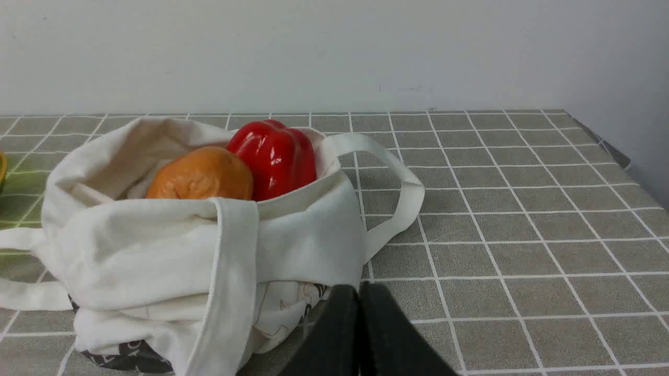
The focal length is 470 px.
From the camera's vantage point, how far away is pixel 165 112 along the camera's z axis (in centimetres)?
52.3

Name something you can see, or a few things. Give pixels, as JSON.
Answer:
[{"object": "pepper", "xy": [274, 157]}, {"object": "bag", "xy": [172, 245]}]
